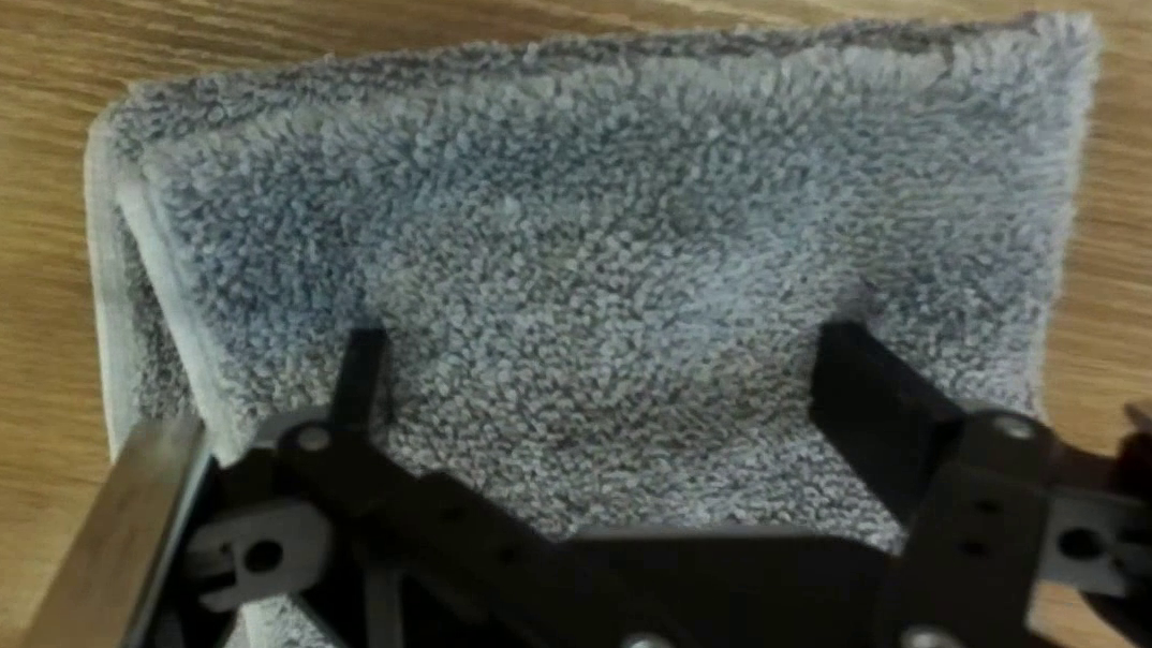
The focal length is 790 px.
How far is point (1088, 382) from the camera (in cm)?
19.1
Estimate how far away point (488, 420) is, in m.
0.16
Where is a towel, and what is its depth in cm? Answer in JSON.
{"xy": [597, 210], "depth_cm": 15.1}
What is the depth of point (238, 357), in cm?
15.8
